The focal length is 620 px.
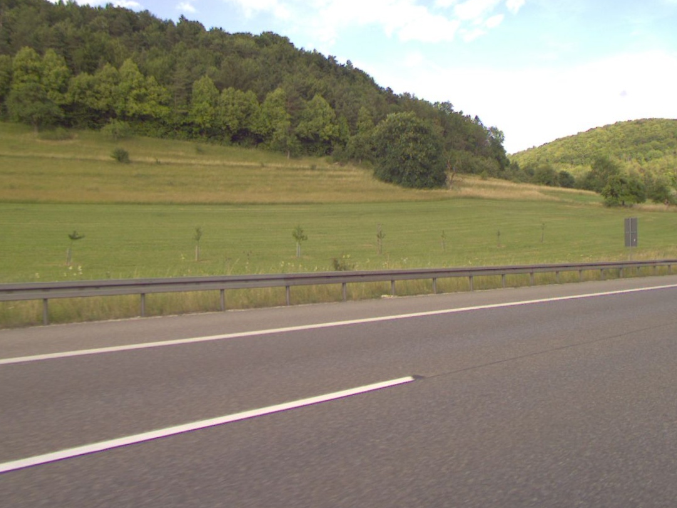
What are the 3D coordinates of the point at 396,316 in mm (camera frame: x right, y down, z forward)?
(1135, 1182, 12442)

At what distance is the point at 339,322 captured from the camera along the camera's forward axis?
37.5 feet

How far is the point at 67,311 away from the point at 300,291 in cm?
633

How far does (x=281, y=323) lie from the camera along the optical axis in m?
11.2

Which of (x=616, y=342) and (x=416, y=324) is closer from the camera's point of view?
(x=616, y=342)

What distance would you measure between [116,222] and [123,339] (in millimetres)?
60271

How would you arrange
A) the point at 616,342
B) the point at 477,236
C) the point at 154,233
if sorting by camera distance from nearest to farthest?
1. the point at 616,342
2. the point at 154,233
3. the point at 477,236

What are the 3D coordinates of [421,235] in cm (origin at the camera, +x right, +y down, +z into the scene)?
(1025, -223, 7809)

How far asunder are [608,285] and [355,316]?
43.6 feet

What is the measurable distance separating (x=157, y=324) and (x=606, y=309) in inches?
379

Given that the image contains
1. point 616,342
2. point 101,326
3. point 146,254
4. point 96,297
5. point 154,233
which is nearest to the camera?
point 616,342

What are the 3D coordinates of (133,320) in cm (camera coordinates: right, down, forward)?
(-381, 118, 1134)

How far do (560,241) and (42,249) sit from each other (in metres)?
60.3

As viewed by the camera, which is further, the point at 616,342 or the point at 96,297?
the point at 96,297

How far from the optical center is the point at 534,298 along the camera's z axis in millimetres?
16699

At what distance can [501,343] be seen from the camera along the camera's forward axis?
9.31 m

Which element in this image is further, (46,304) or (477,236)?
(477,236)

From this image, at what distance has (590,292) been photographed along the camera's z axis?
1879 centimetres

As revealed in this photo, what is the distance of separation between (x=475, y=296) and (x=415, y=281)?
4147 millimetres

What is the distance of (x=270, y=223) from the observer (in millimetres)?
76924

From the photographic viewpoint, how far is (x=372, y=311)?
1333 centimetres

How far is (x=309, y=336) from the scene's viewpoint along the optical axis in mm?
9722

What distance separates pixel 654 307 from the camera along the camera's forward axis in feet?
48.3
